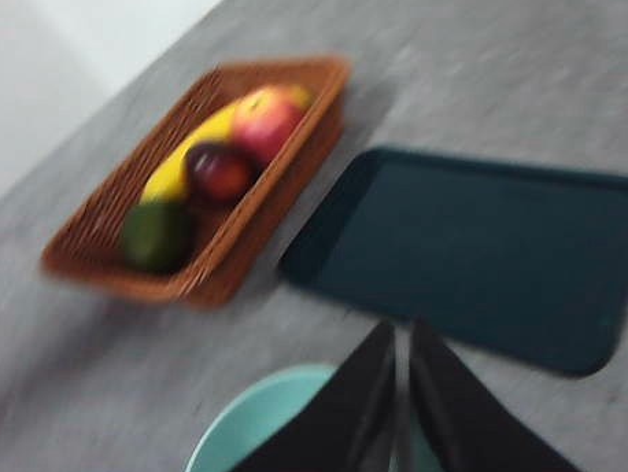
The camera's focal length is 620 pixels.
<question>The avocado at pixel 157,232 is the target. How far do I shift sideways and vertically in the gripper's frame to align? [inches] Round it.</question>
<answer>left 8 in, down 6 in</answer>
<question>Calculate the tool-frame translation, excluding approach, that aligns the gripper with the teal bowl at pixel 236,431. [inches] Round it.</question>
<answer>left 4 in, down 7 in</answer>
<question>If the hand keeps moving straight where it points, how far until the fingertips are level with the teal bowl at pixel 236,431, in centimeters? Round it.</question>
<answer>around 18 cm</answer>
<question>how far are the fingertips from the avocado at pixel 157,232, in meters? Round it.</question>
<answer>around 0.44 m</answer>
